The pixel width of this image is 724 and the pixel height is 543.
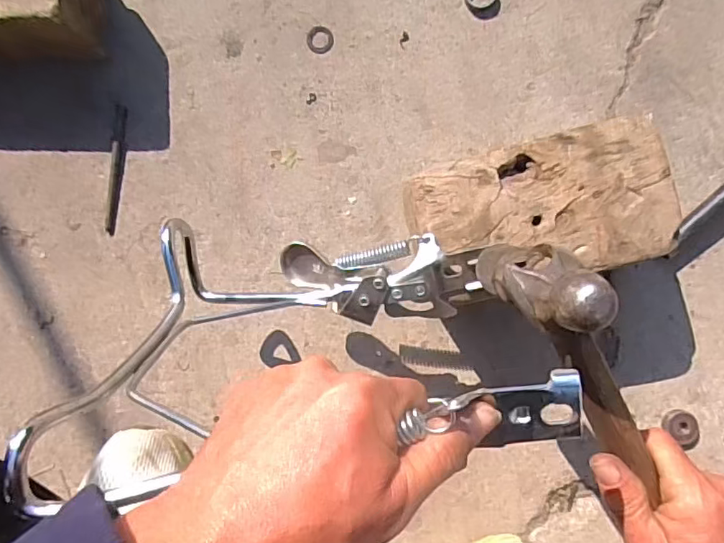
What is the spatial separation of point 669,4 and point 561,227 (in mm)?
273

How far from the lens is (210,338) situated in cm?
52.4

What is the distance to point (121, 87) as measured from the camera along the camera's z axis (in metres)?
0.525

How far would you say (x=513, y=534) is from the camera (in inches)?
19.57

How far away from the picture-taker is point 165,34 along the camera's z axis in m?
0.528

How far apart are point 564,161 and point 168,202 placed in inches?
14.14

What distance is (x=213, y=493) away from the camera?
20.3 cm

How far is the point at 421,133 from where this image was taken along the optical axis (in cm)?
51.7

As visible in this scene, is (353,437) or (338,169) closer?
(353,437)

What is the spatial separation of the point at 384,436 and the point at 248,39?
439 mm

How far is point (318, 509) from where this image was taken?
201 mm

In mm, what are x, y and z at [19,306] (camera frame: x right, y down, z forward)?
(-331, 34, 527)

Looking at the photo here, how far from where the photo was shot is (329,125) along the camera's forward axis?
523mm

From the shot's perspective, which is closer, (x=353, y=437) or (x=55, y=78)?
(x=353, y=437)

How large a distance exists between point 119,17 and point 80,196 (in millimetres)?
176

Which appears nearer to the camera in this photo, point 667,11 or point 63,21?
point 63,21

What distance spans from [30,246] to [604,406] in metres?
0.519

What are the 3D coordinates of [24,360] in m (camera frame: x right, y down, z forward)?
(-0.326, 0.086, 0.526)

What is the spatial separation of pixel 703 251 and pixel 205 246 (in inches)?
18.28

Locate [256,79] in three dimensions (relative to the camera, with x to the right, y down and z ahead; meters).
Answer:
(-0.101, -0.185, 0.526)

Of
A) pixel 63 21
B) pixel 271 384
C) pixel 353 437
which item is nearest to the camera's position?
pixel 353 437

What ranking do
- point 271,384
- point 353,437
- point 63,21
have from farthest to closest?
point 63,21 → point 271,384 → point 353,437

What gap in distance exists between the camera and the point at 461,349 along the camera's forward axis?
515 millimetres
